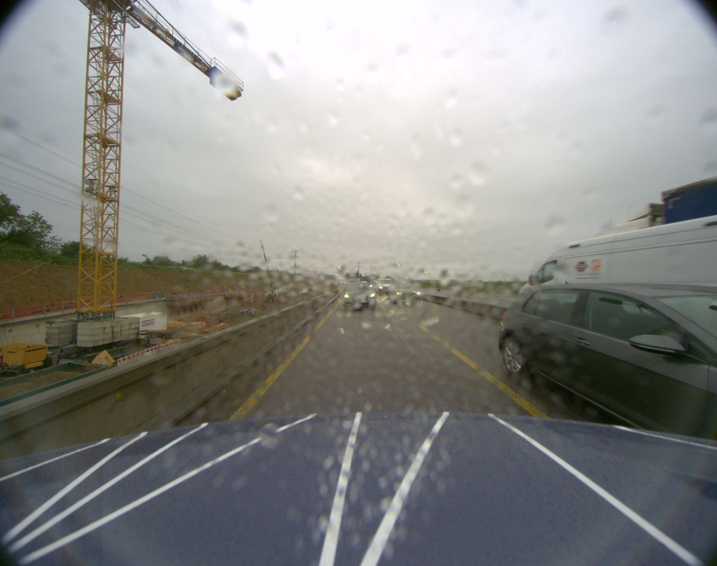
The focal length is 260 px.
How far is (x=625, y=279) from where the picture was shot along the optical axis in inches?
225

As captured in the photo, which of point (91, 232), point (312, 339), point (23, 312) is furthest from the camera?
point (23, 312)

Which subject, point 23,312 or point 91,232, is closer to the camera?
point 91,232

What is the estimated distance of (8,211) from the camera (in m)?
40.4

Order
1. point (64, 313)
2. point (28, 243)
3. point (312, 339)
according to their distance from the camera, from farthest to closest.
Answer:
point (28, 243) → point (64, 313) → point (312, 339)

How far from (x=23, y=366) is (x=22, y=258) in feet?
102

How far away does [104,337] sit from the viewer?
846 inches

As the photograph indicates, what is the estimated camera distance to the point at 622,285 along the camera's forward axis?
576 centimetres

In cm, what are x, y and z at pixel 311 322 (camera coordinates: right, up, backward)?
(-189, -161, -1043)

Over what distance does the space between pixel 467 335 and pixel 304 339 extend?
4.73 meters

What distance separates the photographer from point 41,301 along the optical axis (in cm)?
3056

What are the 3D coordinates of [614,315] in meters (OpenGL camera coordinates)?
(2.50, -0.32, -2.50)

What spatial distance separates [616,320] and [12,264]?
5603 centimetres

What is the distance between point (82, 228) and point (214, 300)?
3478 cm

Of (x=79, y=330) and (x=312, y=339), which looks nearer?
(x=312, y=339)

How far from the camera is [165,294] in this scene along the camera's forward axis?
1724 inches

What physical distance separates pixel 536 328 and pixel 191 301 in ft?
180

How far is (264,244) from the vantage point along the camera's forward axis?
218 feet

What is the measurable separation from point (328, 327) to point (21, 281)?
46.0 metres

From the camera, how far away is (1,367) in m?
14.4

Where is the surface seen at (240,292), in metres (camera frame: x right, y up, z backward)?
(-32.75, -2.49, -71.45)

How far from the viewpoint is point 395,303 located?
17.5 metres

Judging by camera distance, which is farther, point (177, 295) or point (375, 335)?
point (177, 295)
